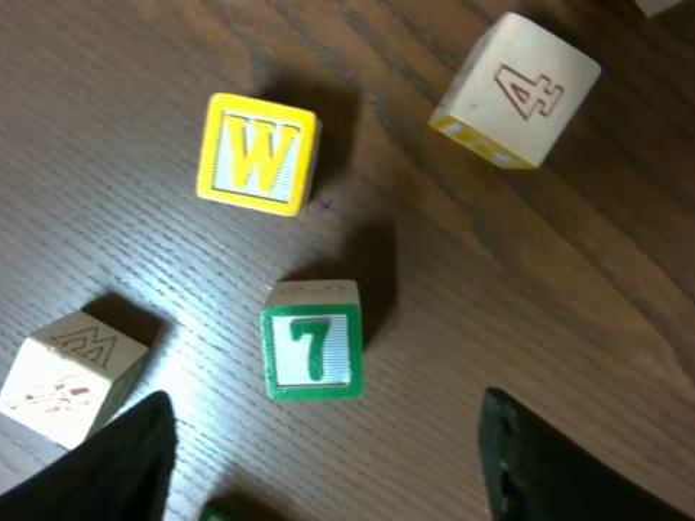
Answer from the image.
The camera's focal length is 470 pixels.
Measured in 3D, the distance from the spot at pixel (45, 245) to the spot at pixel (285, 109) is 0.107 m.
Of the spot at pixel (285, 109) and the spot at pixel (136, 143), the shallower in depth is the spot at pixel (285, 109).
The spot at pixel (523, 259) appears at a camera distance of 0.165 m.
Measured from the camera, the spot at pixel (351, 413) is 0.176 m away.
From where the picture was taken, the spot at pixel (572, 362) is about 0.171 m away.
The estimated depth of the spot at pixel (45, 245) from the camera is 0.164 m.
